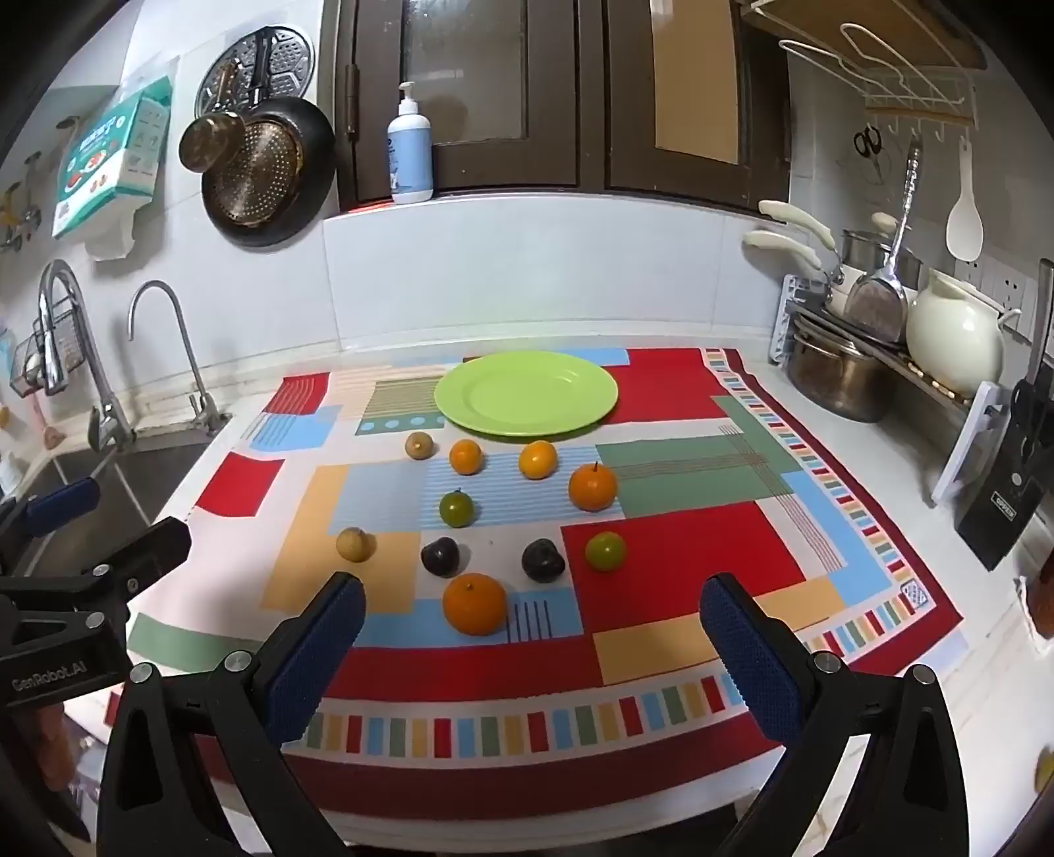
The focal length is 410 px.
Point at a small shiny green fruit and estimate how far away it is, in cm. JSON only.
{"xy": [605, 552], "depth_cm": 27.4}
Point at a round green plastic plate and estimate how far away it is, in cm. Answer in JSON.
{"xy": [510, 394], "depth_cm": 49.7}
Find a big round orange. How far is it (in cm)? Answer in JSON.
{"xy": [473, 599], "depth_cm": 23.0}
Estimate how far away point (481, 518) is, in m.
0.331
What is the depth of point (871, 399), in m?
0.439
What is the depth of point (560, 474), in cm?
37.6
